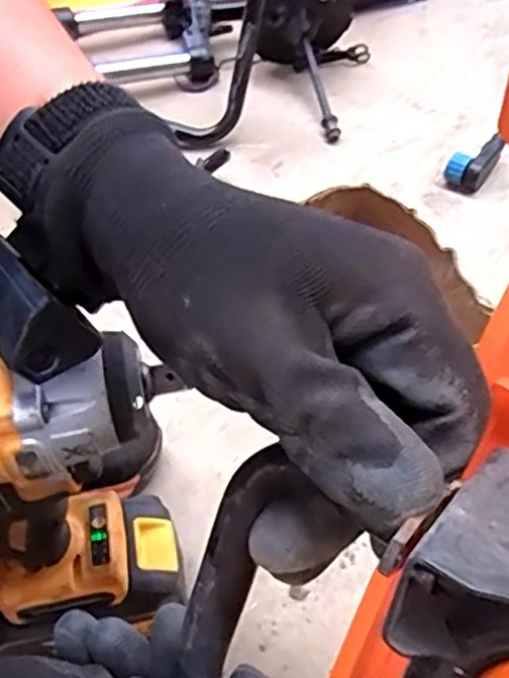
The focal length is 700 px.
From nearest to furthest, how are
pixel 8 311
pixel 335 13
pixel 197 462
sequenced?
pixel 8 311
pixel 197 462
pixel 335 13

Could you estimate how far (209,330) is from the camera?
0.180 metres

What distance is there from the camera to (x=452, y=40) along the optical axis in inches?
35.33

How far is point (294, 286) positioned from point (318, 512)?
66 millimetres

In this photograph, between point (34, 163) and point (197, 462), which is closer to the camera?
point (34, 163)

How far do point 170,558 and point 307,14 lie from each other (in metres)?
0.658

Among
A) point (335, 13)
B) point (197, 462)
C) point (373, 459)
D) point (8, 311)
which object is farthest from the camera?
point (335, 13)

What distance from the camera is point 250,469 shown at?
0.209 metres

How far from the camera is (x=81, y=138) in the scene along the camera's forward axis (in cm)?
21.7

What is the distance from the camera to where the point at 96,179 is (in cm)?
21.2

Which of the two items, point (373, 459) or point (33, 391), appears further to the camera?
point (33, 391)

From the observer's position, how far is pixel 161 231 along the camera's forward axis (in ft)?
0.636

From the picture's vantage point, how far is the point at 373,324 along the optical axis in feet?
0.622

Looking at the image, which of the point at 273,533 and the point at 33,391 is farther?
the point at 33,391

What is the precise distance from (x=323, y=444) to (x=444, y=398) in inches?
1.51

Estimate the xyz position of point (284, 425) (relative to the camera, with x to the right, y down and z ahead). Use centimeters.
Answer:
(0.8, 2.2, 17.9)

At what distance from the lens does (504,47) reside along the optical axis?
2.744 feet

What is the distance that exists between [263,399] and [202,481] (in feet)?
1.197

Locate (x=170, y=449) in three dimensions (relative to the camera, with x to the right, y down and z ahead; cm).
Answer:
(-6.6, 8.7, 54.9)

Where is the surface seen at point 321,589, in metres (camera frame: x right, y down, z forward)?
(0.045, 0.170, 0.474)

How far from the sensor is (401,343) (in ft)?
0.621

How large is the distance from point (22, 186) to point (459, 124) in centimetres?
68.7

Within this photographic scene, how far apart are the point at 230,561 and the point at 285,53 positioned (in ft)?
2.503
